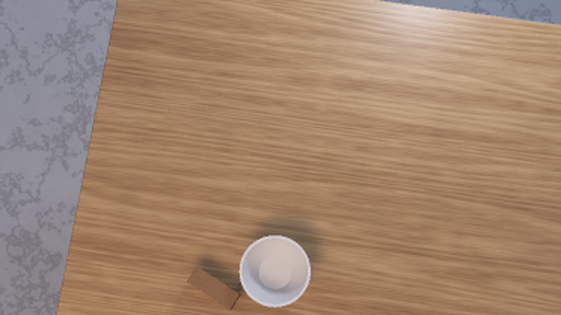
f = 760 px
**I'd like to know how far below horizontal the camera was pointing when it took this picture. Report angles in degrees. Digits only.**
78

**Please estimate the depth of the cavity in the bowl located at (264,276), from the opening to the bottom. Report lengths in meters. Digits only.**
0.044

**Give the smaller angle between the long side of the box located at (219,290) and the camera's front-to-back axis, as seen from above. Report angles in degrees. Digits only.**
58

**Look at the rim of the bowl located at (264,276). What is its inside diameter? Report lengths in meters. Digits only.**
0.091

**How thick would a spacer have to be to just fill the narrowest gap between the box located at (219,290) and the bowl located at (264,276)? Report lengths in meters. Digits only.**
0.014

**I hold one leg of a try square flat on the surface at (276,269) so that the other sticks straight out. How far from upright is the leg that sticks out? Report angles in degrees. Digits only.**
0

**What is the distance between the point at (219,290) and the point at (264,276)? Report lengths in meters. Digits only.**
0.071

